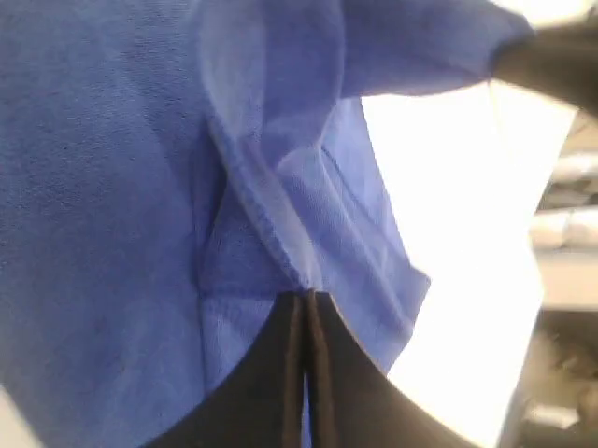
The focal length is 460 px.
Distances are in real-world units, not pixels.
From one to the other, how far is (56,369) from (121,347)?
26mm

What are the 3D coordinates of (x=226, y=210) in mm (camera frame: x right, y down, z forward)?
(-36, 4, 234)

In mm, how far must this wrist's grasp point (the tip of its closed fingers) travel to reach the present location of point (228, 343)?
121

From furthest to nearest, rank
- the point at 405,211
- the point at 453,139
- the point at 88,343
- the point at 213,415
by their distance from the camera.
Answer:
the point at 453,139 → the point at 405,211 → the point at 88,343 → the point at 213,415

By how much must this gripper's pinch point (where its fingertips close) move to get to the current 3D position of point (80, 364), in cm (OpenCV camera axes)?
(-8.7, 3.2, 6.3)

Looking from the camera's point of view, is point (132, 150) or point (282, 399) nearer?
point (282, 399)

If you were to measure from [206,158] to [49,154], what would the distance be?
71 mm

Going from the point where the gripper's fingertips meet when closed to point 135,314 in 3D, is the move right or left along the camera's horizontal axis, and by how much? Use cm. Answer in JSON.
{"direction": "left", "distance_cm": 7.2}

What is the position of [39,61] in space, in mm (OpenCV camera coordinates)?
(-100, -55, 180)

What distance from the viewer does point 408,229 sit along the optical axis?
419 mm

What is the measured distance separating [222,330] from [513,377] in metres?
0.496

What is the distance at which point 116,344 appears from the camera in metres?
0.194

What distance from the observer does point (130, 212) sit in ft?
0.663

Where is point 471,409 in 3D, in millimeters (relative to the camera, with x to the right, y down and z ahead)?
(178, 211, 476)

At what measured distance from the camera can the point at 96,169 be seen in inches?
7.59

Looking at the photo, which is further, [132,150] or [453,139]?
[453,139]

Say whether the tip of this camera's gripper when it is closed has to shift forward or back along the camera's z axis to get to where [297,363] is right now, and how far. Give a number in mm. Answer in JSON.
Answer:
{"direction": "back", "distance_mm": 32}

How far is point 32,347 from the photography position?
171 mm

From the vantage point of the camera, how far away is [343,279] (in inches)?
12.36

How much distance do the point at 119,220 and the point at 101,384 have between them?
6.7 cm

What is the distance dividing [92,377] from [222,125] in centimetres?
12.8

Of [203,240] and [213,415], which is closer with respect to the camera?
[213,415]

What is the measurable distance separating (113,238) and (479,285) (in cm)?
45.6

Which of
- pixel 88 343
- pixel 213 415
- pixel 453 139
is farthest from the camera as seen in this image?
pixel 453 139

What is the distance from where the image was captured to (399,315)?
344 millimetres

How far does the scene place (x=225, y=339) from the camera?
229mm

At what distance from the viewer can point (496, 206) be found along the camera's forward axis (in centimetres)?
61.1
